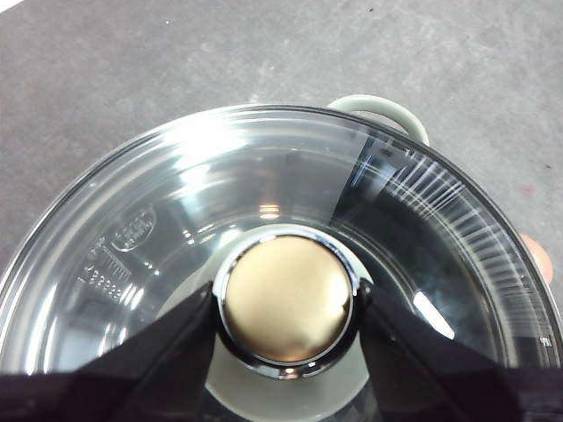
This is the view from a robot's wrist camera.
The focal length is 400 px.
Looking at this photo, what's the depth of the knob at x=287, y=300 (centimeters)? 11.1 centimeters
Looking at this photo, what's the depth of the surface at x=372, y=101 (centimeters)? 25.3 centimeters
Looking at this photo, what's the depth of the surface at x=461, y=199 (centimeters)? 20.6 centimeters
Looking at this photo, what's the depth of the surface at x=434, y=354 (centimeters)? 8.4 centimeters
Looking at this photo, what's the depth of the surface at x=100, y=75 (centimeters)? 40.7 centimeters
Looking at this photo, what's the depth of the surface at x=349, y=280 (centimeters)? 11.5 centimeters
